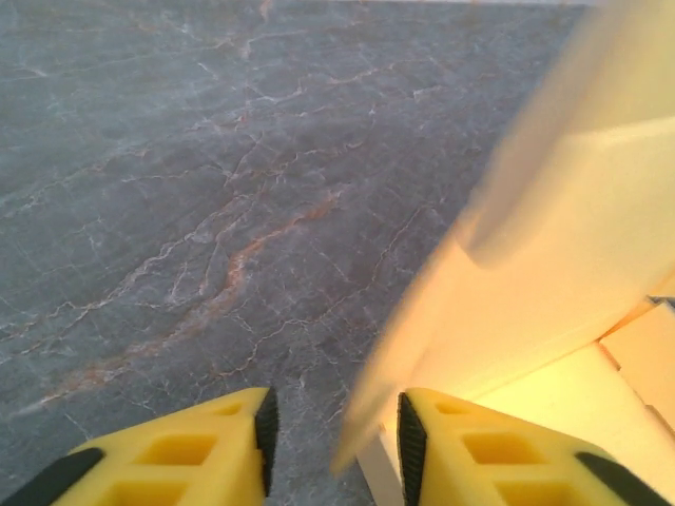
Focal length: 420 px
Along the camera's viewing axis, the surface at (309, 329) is 20 centimetres out.
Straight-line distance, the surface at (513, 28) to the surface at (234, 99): 34 centimetres.
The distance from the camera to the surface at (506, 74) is 38 centimetres.
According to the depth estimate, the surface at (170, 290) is 19 centimetres from the camera.
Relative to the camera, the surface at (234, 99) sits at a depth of 28 centimetres.
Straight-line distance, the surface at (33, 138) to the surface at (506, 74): 38 centimetres.
